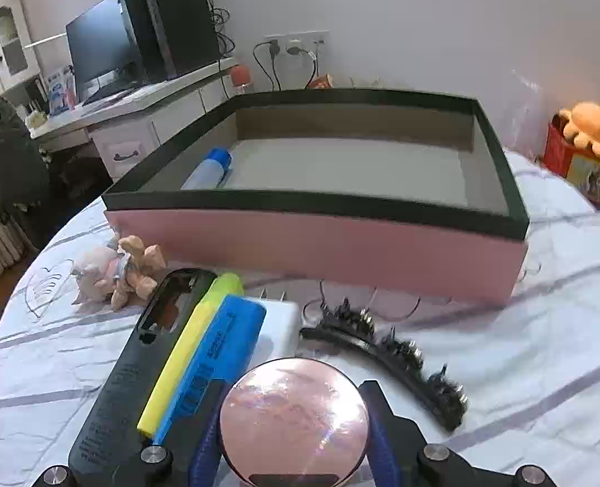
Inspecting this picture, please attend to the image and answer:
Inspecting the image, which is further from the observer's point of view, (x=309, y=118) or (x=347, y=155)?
(x=309, y=118)

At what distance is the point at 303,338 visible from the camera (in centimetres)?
17.5

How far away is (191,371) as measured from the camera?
13.2 cm

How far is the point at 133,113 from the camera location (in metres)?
0.88

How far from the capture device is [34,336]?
0.20 meters

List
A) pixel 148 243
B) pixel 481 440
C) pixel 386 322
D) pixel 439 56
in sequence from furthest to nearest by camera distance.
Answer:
1. pixel 439 56
2. pixel 148 243
3. pixel 386 322
4. pixel 481 440

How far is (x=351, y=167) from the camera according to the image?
0.32m

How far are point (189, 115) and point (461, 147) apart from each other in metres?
0.94

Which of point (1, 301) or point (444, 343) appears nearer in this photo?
point (444, 343)

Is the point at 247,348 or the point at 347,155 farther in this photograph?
the point at 347,155

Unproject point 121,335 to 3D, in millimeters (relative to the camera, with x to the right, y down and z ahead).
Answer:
(-115, 55, 193)

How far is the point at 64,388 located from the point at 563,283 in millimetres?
328

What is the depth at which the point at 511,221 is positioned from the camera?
0.482 ft

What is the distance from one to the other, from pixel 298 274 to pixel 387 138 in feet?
0.73

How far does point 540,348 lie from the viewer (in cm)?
14.5

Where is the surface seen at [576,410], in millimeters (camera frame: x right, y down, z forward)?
(139, 73, 113)

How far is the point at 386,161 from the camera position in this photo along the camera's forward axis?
318 mm

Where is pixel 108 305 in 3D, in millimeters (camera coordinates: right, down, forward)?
(-137, 40, 215)

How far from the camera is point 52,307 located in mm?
223

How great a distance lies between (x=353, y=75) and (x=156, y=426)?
1235 millimetres

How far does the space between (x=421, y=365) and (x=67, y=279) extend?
0.918ft

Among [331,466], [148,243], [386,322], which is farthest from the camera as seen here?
[148,243]

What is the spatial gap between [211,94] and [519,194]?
3.824ft
